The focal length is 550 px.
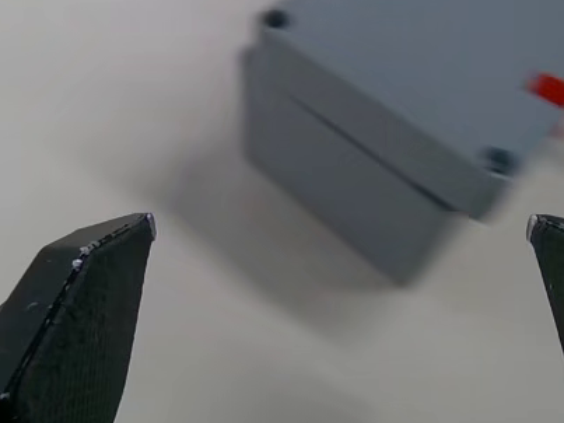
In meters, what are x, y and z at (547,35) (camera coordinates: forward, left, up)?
(0.143, -0.071, 0.047)

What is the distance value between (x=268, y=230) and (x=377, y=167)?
0.050m

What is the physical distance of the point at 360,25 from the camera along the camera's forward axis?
14.0cm

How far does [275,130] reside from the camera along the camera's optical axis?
16.2cm

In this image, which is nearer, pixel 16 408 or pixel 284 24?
pixel 16 408

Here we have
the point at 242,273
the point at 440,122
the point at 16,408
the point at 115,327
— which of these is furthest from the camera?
the point at 242,273

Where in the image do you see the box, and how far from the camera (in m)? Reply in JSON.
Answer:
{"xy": [430, 133], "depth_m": 0.121}

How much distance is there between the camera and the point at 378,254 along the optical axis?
0.161m

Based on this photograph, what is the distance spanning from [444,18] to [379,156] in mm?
43

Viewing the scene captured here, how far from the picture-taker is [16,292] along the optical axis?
0.068 m

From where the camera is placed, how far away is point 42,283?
69mm

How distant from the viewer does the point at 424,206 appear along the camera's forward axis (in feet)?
0.443

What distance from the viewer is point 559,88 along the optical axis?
0.132 metres

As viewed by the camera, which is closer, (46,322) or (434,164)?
(46,322)

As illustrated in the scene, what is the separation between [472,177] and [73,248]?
0.273 ft

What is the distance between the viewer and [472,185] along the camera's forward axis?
0.121 meters

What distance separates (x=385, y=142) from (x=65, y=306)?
87 mm

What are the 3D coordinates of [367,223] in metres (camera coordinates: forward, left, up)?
(0.156, -0.024, -0.003)
